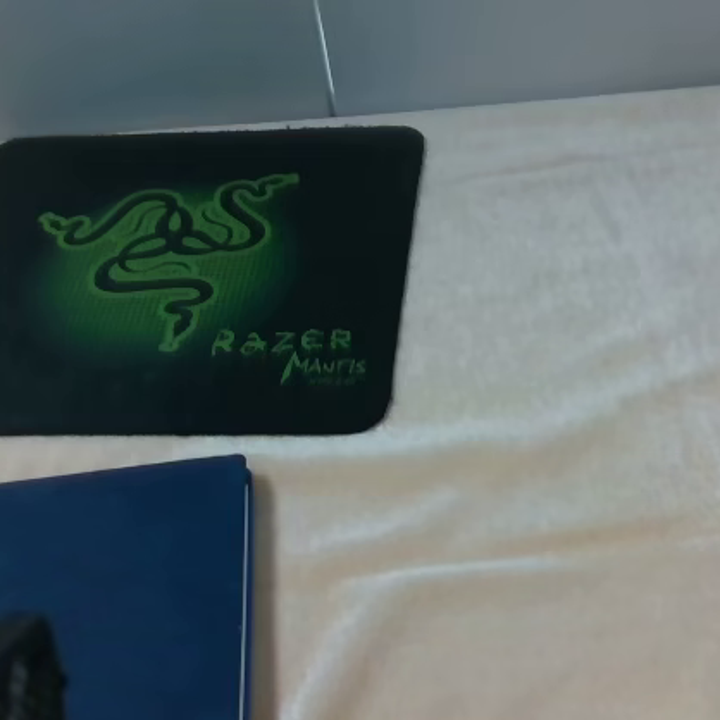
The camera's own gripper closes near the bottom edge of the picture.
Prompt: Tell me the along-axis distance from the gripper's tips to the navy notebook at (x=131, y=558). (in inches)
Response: 11.0 in

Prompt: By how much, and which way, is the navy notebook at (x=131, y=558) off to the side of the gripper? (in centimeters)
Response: left by 12.2 cm

